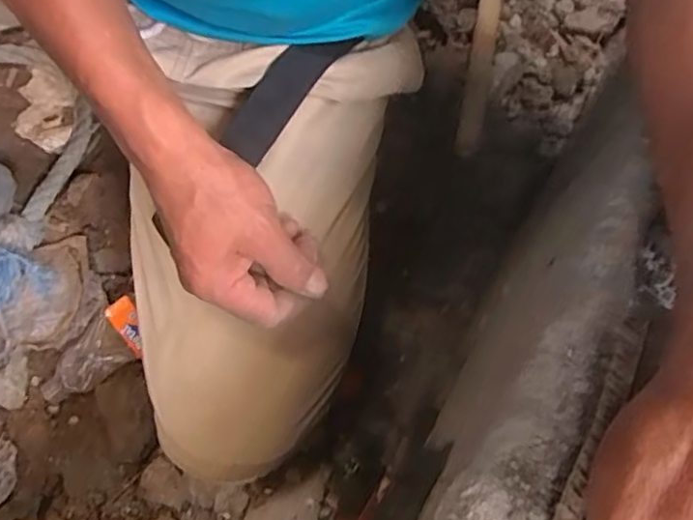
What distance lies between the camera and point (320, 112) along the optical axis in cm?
46.4

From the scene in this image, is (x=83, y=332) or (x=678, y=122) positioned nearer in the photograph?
(x=678, y=122)

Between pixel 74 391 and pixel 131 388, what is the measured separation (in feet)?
0.215

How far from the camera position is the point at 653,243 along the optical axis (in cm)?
29.7

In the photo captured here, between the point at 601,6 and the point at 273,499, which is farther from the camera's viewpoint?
the point at 601,6

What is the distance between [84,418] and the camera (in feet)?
2.243

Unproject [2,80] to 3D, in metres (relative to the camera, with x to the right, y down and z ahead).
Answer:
(-0.446, -0.231, 0.768)

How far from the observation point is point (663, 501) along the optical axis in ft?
0.661

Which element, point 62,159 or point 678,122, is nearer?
point 678,122

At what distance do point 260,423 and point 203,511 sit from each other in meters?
0.265

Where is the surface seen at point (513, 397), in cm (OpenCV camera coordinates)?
(7.1, 6.1, 28.2)

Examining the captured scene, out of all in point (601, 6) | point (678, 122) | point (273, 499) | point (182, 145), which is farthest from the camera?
point (601, 6)

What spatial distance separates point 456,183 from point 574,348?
1.529 ft

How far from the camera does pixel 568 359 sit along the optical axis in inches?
10.94

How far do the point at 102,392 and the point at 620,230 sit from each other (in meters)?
0.578

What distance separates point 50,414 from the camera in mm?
675

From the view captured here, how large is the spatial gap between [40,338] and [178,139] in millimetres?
438

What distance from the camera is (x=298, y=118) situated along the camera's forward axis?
456mm

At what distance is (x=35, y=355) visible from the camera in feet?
2.248

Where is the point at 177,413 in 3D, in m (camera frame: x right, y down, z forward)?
(-0.131, 0.118, 0.460)

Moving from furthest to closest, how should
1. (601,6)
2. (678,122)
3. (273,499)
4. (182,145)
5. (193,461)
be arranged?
1. (601,6)
2. (273,499)
3. (193,461)
4. (182,145)
5. (678,122)

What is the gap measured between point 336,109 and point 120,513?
495mm

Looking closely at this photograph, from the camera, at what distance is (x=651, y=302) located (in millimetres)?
285
